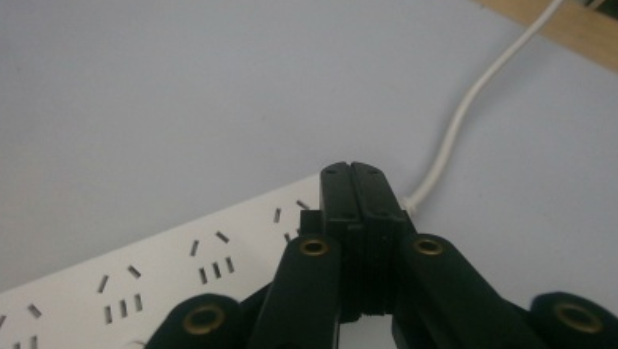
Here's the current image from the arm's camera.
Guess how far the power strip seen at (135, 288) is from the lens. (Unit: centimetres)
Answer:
about 15.9 centimetres
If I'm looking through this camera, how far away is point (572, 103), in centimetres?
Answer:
about 25.1 centimetres
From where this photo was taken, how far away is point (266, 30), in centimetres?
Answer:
about 28.5 centimetres
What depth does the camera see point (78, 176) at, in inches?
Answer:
about 8.6 inches
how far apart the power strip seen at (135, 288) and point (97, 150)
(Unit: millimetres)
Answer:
about 113 millimetres
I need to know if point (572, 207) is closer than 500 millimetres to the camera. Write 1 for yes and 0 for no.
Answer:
1
